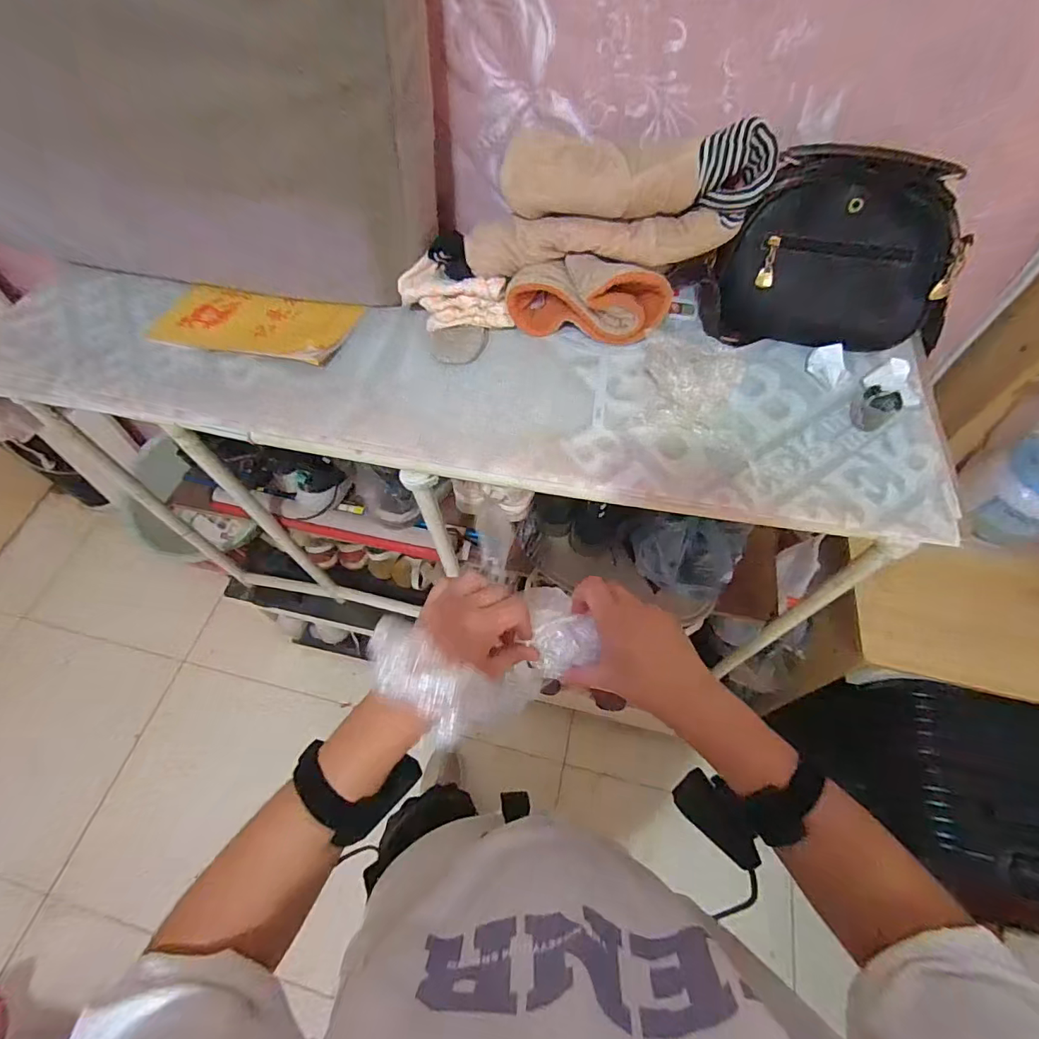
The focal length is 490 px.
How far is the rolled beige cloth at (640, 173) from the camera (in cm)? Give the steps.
Edges: (500, 178), (778, 164)
Physical span ≈ 29.7 cm
Span in the image = √((778 − 500)² + (178 − 164)²) = 278 px
Depth = focal length × physical span ÷ span in the image = 490 × 29.7 ÷ 278 = 52.3 cm
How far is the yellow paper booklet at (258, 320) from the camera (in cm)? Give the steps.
Edges: (164, 313), (348, 337)
Physical span ≈ 24.2 cm
Span in the image = √((348 − 164)² + (337 − 313)²) = 186 px
Depth = focal length × physical span ÷ span in the image = 490 × 24.2 ÷ 186 = 63.8 cm
